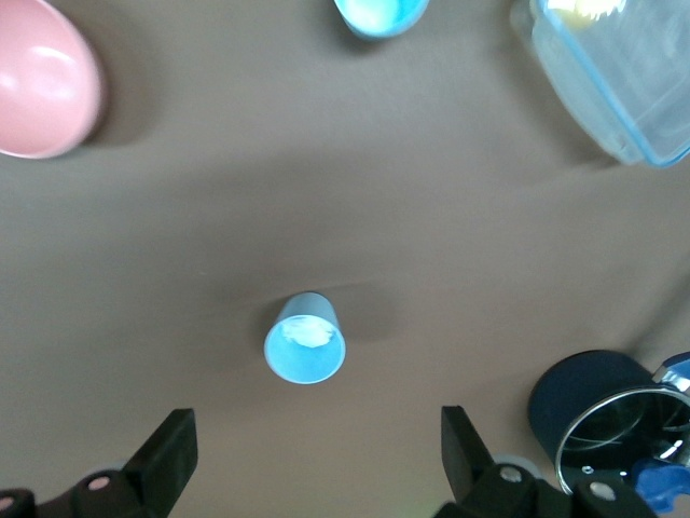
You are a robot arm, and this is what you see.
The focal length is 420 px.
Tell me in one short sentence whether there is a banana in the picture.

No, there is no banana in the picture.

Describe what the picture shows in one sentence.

Seen from above, a plain greyish surface holds light blue cups, a pink bowl, a clear container and a dark pot with a blue handle, with two black gripper fingers at the bottom edge.

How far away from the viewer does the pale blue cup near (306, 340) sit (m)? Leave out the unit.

0.466

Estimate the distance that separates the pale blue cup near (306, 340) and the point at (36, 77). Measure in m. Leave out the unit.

0.367

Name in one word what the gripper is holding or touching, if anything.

Nothing

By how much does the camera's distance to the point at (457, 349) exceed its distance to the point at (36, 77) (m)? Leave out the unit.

0.117

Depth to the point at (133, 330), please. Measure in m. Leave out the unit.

0.485

